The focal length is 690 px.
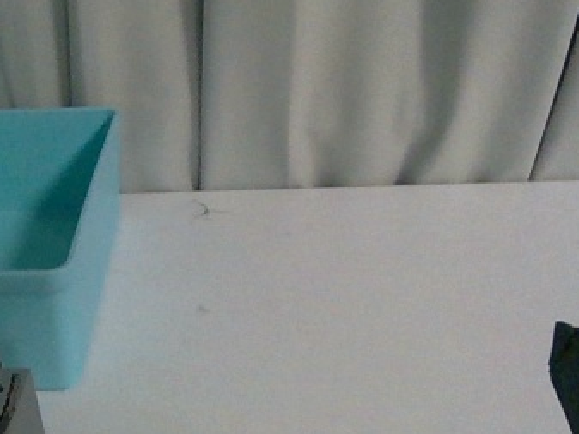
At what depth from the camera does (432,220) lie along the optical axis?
25.32 inches

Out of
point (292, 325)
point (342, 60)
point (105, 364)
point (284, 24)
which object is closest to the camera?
point (105, 364)

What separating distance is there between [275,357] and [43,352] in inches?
6.28

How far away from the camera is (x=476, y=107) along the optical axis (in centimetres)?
66.3

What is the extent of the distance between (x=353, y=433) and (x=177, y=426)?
10.8 cm

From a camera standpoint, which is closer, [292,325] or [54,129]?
[292,325]

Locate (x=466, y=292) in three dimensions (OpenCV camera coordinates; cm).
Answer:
(13.6, 5.9, 56.0)

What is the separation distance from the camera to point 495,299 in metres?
0.555

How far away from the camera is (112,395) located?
0.443 meters

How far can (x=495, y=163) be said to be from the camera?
70.6 centimetres

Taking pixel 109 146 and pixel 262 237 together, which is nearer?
pixel 109 146

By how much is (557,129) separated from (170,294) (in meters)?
0.411

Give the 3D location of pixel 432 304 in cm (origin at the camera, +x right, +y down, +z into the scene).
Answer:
(10.7, 6.7, 54.5)

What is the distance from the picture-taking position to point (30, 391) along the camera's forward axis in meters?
0.341

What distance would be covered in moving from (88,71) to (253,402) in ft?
1.026

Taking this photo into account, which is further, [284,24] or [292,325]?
[284,24]

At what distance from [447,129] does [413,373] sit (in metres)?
0.275

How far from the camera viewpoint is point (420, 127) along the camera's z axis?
0.683m

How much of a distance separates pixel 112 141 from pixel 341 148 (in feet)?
0.763

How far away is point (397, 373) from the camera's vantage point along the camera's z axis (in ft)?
1.577

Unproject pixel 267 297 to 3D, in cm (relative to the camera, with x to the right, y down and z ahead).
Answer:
(-1.8, 6.3, 53.7)

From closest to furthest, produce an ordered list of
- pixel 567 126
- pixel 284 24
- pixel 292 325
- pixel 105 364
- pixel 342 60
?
pixel 105 364, pixel 292 325, pixel 284 24, pixel 342 60, pixel 567 126

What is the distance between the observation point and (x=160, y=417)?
1.415ft
